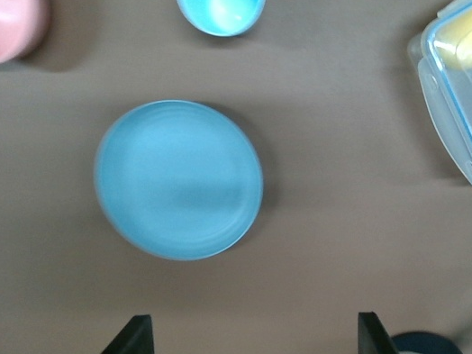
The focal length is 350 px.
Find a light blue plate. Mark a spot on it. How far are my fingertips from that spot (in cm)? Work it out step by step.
Where the fingertips would meet: pixel (256, 317), depth ≈ 16.4 cm
Light blue plate: pixel (180, 180), depth ≈ 44.0 cm
Ahead = object depth - fingertip depth = 44.0 - 16.4 = 27.6 cm
Right of the fingertips ≈ -11.4 cm
Down from the fingertips ≈ -7.2 cm
Total distance = √(ahead² + right² + down²) = √(27.6² + (-11.4)² + (-7.2)²) = 30.7 cm
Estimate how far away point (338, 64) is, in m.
0.402
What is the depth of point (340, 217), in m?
0.457
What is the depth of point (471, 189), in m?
0.446
